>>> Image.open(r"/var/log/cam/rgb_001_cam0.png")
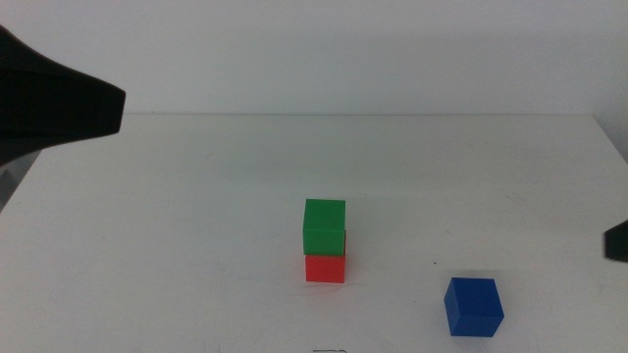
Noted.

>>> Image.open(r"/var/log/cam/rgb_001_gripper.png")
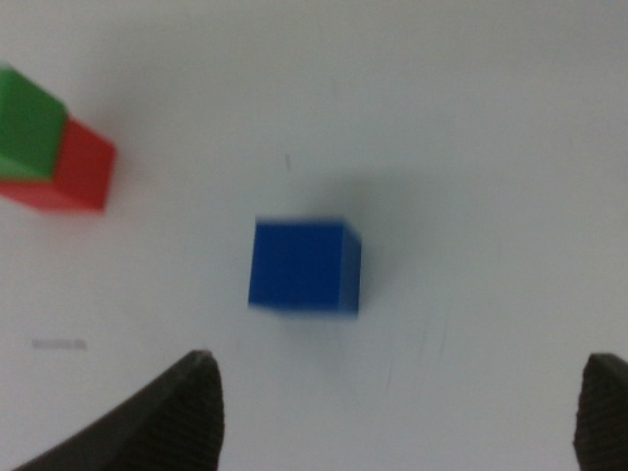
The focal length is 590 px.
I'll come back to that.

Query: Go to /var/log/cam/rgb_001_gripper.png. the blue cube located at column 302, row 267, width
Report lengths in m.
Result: 0.063 meters
